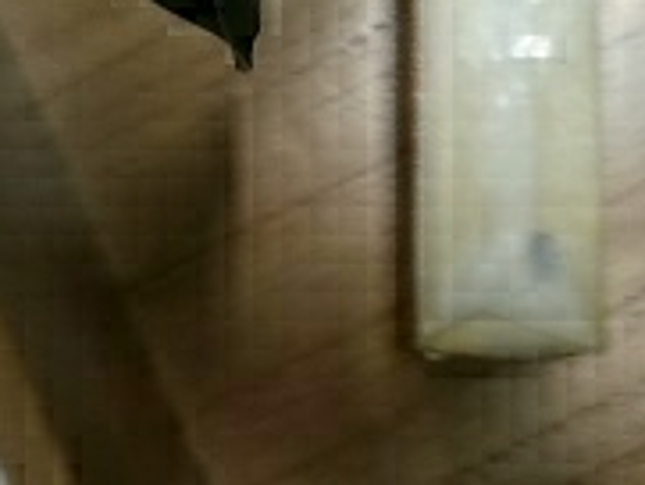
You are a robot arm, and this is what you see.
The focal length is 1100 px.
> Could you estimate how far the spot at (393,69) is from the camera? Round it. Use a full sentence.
By my estimate, the spot at (393,69) is 9 inches from the camera.
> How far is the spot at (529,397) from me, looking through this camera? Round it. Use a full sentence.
The range from the camera to the spot at (529,397) is 8 inches.
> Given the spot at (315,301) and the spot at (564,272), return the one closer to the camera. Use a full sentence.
Weighing the spot at (315,301) against the spot at (564,272) for camera distance, the nearer is the spot at (564,272).
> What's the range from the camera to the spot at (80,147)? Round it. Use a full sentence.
The distance from the camera to the spot at (80,147) is 9 inches.
